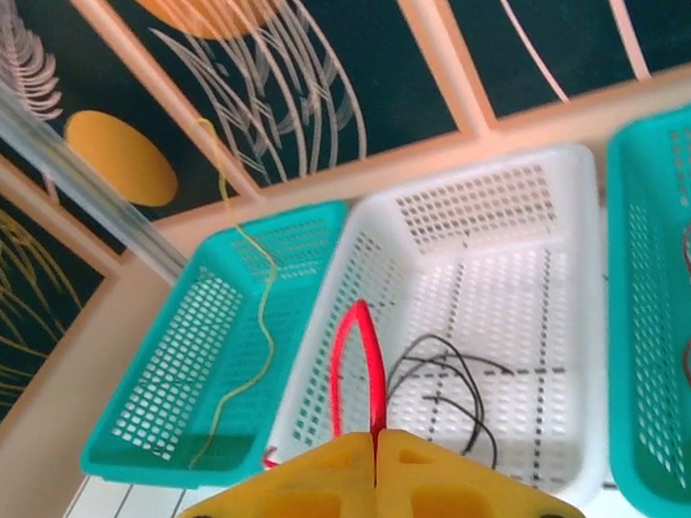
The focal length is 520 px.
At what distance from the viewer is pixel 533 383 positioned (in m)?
0.46

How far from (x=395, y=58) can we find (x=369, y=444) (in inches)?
20.57

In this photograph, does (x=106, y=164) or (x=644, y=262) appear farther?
(x=106, y=164)

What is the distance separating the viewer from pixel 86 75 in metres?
0.69

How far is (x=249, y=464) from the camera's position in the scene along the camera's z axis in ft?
1.43

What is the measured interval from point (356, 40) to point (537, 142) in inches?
8.79

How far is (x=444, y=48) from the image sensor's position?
1.712 feet

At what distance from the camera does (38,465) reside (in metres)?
0.73

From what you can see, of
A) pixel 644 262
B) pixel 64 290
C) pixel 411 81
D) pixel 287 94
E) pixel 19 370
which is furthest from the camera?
pixel 64 290

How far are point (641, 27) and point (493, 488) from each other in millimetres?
513

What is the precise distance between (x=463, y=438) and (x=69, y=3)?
63.6 cm

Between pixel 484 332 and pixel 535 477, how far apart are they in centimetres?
15.5

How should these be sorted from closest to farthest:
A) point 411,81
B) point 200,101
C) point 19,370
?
1. point 411,81
2. point 200,101
3. point 19,370

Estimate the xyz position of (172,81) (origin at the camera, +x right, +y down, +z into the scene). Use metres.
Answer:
(-0.213, -0.219, 0.653)

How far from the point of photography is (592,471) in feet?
0.96

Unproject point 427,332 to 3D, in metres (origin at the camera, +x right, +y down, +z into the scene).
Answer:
(0.089, 0.080, 0.563)

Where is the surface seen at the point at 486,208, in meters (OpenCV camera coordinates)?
(0.153, -0.055, 0.562)

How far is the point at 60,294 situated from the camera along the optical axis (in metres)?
0.80

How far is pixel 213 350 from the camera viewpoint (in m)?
0.72

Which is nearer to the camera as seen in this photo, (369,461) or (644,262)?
(369,461)

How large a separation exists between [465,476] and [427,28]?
51.3 cm

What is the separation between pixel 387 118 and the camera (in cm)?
60.4

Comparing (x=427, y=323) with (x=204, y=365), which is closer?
(x=427, y=323)
